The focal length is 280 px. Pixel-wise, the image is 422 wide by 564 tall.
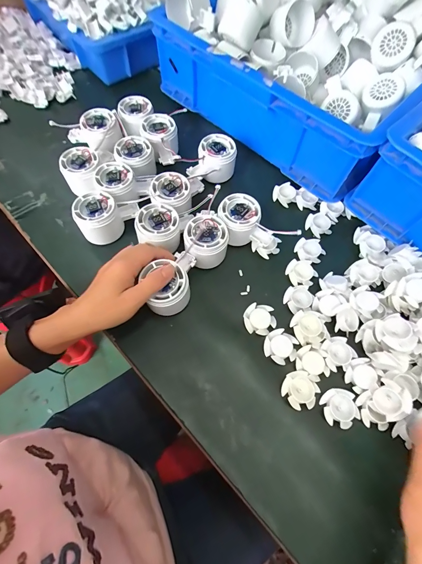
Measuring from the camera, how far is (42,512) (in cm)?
18.3

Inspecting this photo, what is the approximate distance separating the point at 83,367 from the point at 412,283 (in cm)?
106.1

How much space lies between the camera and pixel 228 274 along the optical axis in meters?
0.395

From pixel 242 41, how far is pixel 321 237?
0.337m

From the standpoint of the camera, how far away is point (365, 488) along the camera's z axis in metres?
0.293

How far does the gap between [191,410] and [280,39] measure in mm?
599

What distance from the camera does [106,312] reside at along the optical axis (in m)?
0.297

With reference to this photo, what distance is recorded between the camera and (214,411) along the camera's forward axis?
324 millimetres

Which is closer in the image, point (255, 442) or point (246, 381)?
point (255, 442)

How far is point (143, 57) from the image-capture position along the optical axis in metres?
0.573

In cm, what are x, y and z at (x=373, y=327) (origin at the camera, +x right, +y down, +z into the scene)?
(19.6, 5.4, 33.8)

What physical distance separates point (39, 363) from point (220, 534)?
1.284ft

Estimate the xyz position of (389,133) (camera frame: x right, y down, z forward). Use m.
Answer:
(0.210, -0.174, 0.330)

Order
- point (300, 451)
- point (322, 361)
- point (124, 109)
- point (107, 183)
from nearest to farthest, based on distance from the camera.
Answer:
1. point (300, 451)
2. point (322, 361)
3. point (107, 183)
4. point (124, 109)

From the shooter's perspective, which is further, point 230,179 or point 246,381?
point 230,179

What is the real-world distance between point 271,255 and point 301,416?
21.2cm

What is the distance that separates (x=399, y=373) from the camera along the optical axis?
318 millimetres

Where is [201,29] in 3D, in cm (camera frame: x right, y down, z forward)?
(-1.5, -40.9, 45.6)

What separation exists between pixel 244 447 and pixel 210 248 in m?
0.230

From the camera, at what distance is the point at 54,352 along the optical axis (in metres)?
0.311

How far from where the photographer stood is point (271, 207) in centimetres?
45.7

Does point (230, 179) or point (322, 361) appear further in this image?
point (230, 179)

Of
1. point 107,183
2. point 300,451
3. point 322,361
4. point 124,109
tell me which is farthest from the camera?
point 124,109
